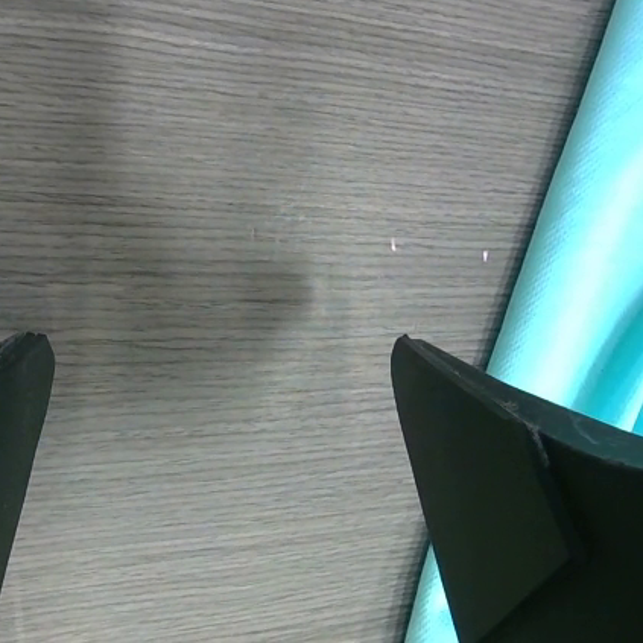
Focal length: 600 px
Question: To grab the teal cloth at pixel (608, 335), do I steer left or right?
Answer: right

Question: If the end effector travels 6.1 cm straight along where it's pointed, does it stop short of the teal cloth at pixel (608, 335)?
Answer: no

